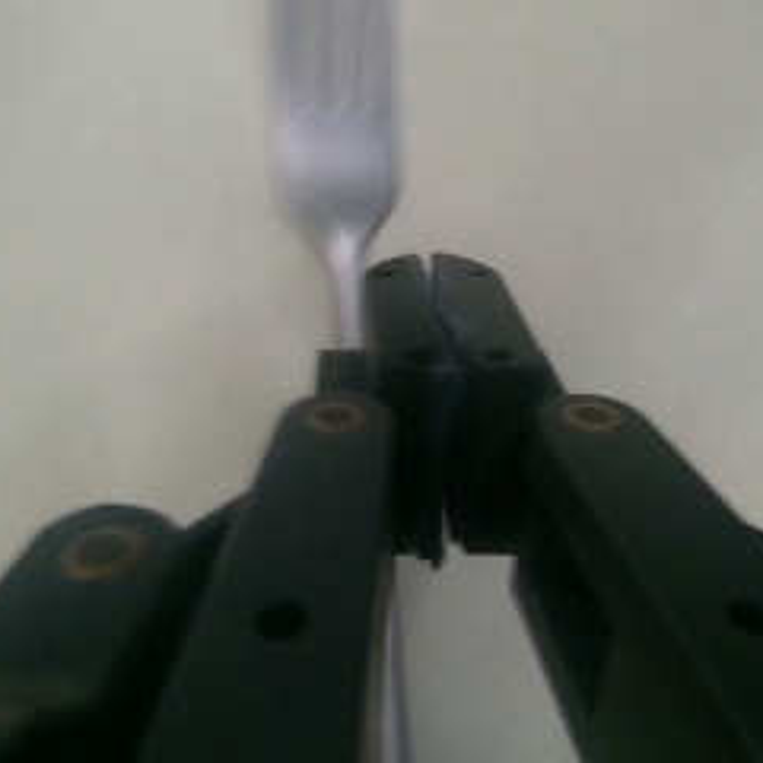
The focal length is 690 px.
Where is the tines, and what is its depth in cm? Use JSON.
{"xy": [335, 144], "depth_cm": 13.2}
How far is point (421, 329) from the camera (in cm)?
8.9
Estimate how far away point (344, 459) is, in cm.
7.3
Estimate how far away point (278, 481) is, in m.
0.069
